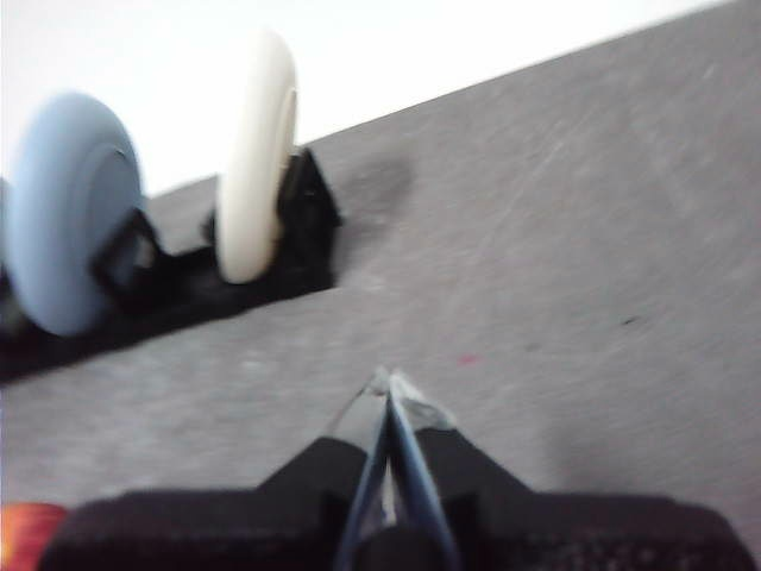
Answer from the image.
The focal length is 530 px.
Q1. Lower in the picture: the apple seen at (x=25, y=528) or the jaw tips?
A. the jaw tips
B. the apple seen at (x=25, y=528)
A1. B. the apple seen at (x=25, y=528)

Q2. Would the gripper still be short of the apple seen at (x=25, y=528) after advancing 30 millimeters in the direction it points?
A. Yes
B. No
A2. A. Yes

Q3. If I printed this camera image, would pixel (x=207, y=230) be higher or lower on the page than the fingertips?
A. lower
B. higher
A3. B. higher

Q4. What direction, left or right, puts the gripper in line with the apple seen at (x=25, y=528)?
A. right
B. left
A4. B. left

